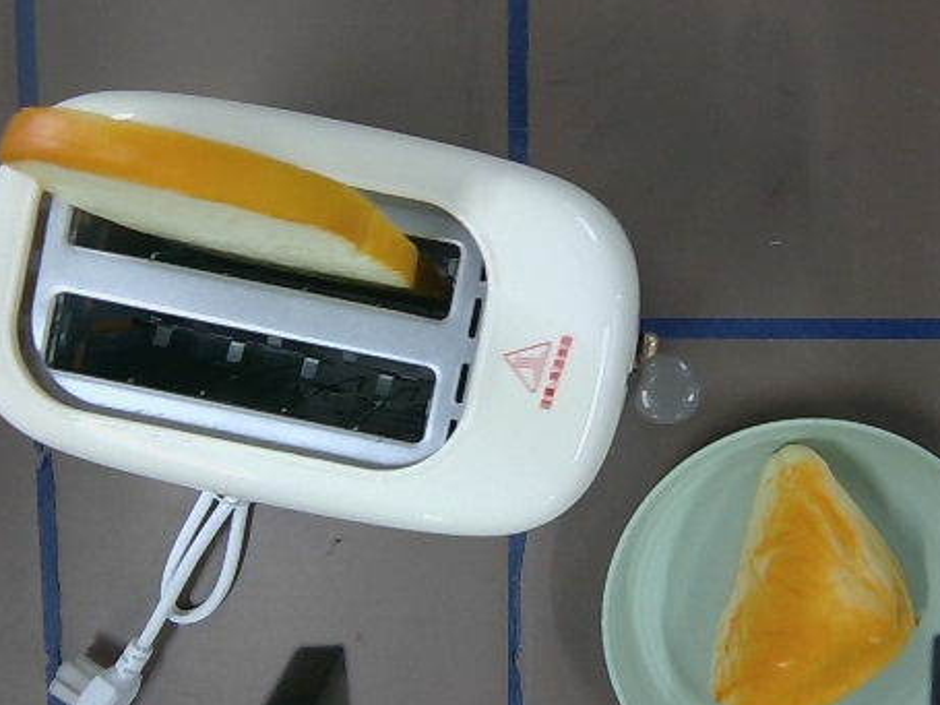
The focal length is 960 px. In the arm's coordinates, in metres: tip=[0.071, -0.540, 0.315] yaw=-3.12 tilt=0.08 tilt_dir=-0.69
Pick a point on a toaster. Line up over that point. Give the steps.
Toaster: pixel (455, 408)
Spot straight below the gripper: (629, 404)
Gap right in the image ≈ -0.058 m
Gap up in the image ≈ 0.022 m
Image right, in the arm's axes = (cos(yaw), sin(yaw)) = (cos(-3.12), sin(-3.12)) = (-1.000, -0.022)
Image up, in the arm's axes = (-sin(yaw), cos(yaw)) = (0.022, -1.000)
Move = gap right · image right + gap up · image up = -0.058 · (-1.000, -0.022) + 0.022 · (0.022, -1.000) = (0.058, -0.021) m
Target = tip + move = (0.071, -0.540) + (0.058, -0.021) = (0.129, -0.561) m
Length of the move = √(0.058² + (-0.021)²) = 0.062 m
Lined up to begin with (within 0.02 m)? 0.062 ≥ 0.02, so no
